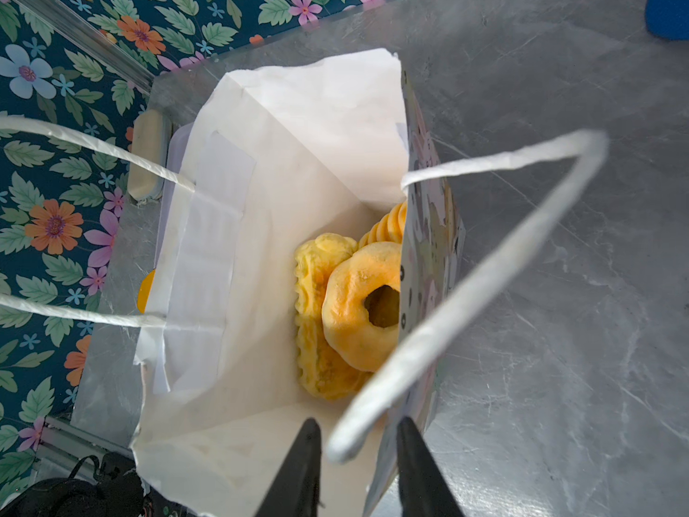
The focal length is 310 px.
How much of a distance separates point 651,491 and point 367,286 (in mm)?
293

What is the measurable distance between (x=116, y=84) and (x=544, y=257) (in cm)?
95.2

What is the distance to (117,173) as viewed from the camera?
76.1 cm

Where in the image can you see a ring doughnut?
[352, 313]

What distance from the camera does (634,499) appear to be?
26.3cm

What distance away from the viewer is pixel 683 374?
0.868 ft

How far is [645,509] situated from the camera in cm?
25.9

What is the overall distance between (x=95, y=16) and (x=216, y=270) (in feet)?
2.51

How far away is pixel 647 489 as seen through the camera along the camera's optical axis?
26.1 centimetres

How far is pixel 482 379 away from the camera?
1.086 ft

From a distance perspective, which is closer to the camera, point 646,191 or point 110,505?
point 646,191

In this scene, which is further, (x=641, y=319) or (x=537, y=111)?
(x=537, y=111)

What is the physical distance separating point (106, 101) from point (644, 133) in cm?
98.8

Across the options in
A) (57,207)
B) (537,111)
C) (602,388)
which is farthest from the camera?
(57,207)

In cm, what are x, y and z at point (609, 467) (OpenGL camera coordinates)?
(23.8, -17.6, -27.4)

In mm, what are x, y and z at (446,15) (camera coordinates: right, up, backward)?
(148, 331, -446)

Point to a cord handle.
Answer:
(502, 266)

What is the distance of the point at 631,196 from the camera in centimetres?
30.7

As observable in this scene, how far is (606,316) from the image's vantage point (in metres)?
0.30
